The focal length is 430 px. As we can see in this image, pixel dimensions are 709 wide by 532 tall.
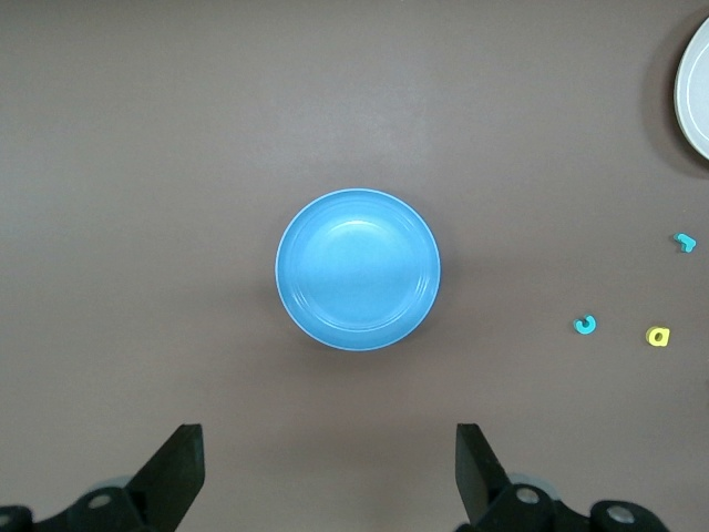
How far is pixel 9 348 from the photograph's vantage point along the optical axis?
0.55 metres

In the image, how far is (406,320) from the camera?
528mm

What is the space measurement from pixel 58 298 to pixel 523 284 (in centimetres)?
59.0

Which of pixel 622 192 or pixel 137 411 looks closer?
pixel 622 192

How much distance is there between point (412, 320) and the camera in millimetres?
525

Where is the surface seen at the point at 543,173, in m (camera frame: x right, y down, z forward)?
(0.223, -0.117, 0.514)

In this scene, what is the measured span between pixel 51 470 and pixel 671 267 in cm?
86.1

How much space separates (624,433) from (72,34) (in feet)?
2.78

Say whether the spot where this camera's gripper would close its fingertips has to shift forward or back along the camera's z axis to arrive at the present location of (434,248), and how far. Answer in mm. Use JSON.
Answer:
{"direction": "forward", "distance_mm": 340}

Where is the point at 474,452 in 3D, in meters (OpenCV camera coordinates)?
(0.035, 0.054, 0.127)

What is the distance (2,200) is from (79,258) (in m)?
0.11

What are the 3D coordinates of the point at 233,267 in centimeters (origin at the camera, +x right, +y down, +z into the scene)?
(-15.5, -0.4, 53.5)

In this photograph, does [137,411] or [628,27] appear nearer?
[628,27]

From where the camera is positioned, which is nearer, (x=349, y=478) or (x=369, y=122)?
(x=369, y=122)

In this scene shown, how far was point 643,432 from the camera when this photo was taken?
57.0cm

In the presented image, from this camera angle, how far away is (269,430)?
0.57 metres

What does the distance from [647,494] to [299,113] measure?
26.89 inches

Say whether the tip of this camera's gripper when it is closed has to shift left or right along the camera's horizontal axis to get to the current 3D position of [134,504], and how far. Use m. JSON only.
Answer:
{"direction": "left", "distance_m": 0.045}

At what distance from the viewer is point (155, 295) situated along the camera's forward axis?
1.776ft

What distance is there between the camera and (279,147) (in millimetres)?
510

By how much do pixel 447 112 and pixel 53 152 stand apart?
18.61 inches

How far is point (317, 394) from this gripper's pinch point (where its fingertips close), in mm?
413

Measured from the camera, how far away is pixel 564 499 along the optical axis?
0.59m

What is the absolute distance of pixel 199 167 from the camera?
1.688 ft

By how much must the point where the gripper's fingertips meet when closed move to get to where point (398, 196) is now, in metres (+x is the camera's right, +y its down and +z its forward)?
(0.059, -0.152, 0.355)
